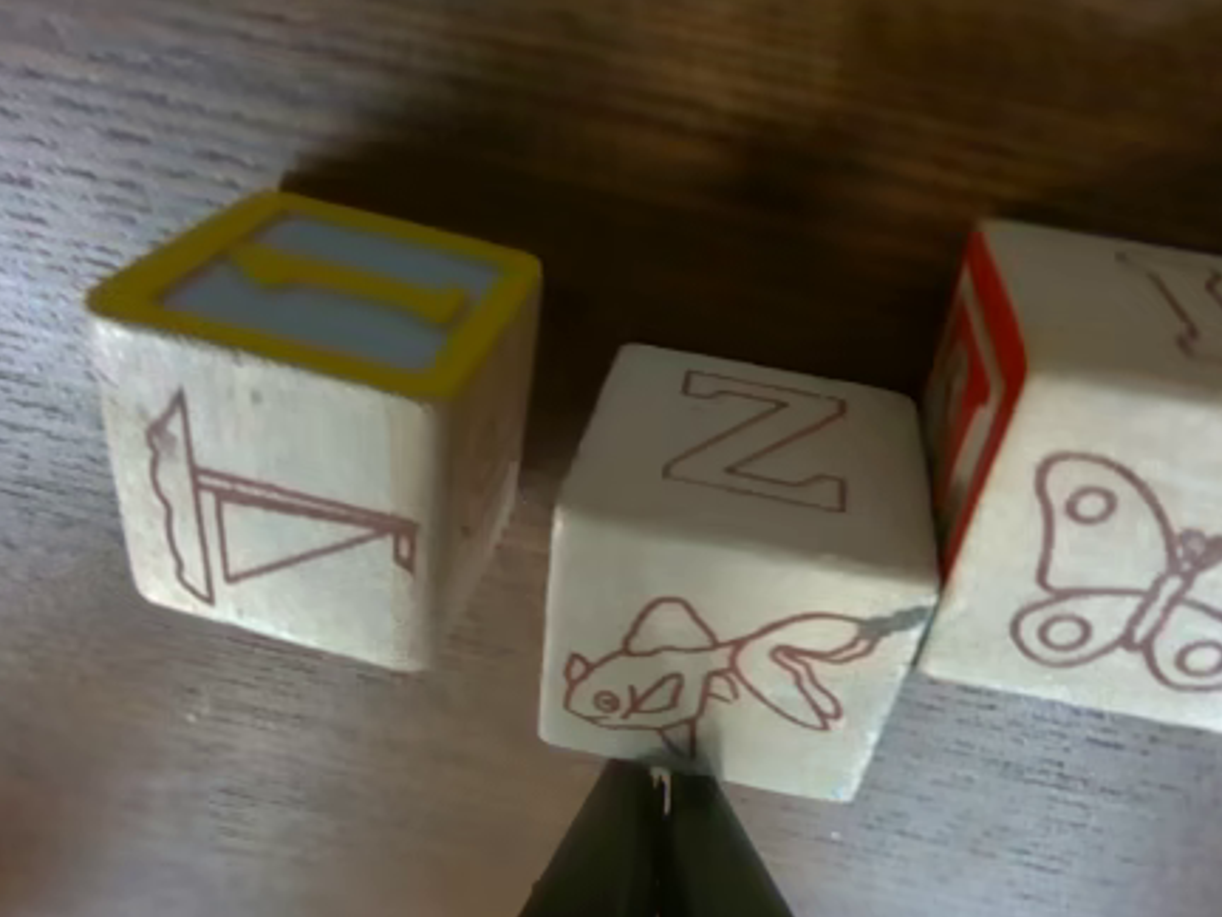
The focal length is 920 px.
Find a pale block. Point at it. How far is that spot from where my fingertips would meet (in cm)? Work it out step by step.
Where the fingertips would meet: pixel (651, 804), depth ≈ 9.5 cm
Pale block: pixel (739, 570), depth ≈ 7.1 cm
Ahead = object depth - fingertip depth = 7.1 - 9.5 = -2.4 cm
Right of the fingertips ≈ 0.7 cm
Down from the fingertips ≈ -2.7 cm
Distance = √(ahead² + right² + down²) = √((-2.4)² + 0.7² + (-2.7)²) = 3.7 cm
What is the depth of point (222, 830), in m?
0.161
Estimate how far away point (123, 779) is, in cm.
15.7
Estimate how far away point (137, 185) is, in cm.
9.5
